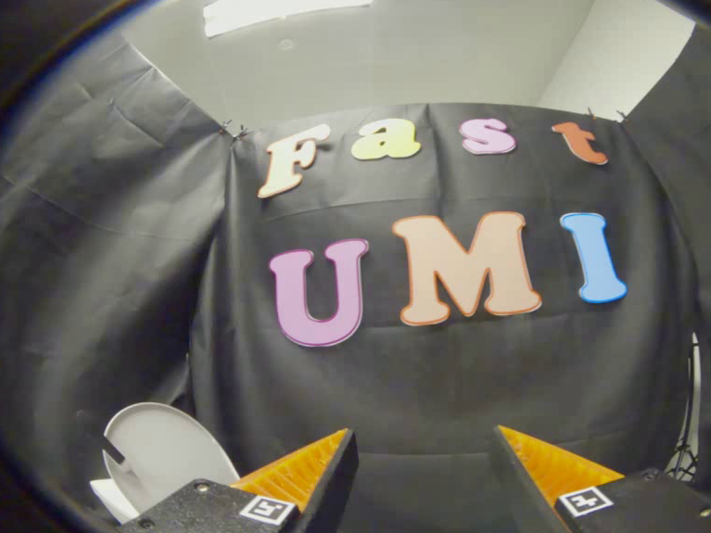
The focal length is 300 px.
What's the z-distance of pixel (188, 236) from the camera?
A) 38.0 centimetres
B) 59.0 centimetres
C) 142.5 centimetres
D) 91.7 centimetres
D)
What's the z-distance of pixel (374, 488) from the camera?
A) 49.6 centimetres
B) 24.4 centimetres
A)
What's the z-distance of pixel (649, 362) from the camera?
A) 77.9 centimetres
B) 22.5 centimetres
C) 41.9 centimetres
C)
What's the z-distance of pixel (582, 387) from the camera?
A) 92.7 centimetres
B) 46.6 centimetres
B)
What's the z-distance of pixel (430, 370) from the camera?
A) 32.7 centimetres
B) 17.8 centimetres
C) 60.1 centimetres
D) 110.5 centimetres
C)
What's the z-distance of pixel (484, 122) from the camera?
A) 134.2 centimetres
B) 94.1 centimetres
B)
